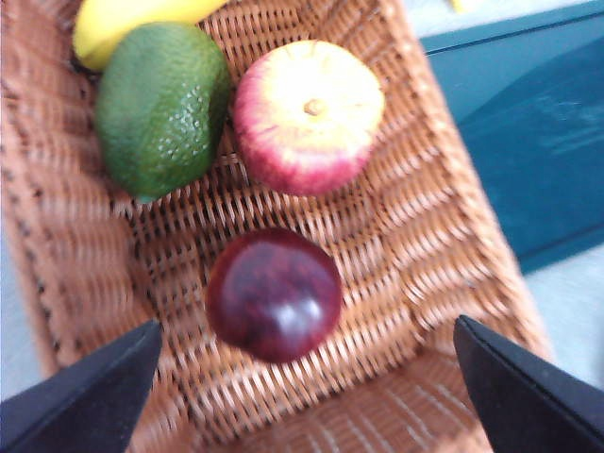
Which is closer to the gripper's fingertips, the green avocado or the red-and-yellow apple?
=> red-and-yellow apple
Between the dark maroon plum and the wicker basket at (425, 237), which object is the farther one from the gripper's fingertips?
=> wicker basket
